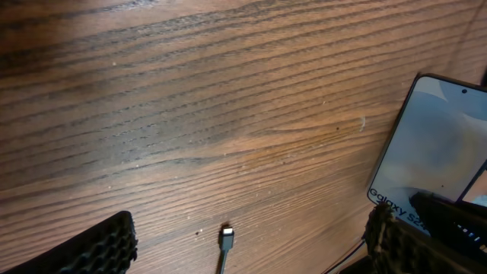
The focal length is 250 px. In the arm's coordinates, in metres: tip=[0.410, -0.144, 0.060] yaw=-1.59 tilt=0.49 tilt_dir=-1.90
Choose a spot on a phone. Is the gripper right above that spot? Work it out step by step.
Phone: pixel (431, 162)
Where the gripper would land: (190, 135)
Error right in the picture ≈ 0.223 m
Error up in the picture ≈ -0.075 m
Picture right, in the arm's axes = (cos(yaw), sin(yaw)) = (cos(-1.59), sin(-1.59)) = (-0.019, -1.000)
Picture up, in the arm's axes = (-sin(yaw), cos(yaw)) = (1.000, -0.019)
Move = error right × picture right + error up × picture up = 0.223 × (-0.019, -1.000) + (-0.075) × (1.000, -0.019) = (-0.079, -0.222) m
Target = tip + move = (0.410, -0.144) + (-0.079, -0.222) = (0.331, -0.366) m
Distance to move = √((-0.079)² + (-0.222)²) = 0.236 m
Lined up (within 0.02 m)? 0.236 ≥ 0.02, so no
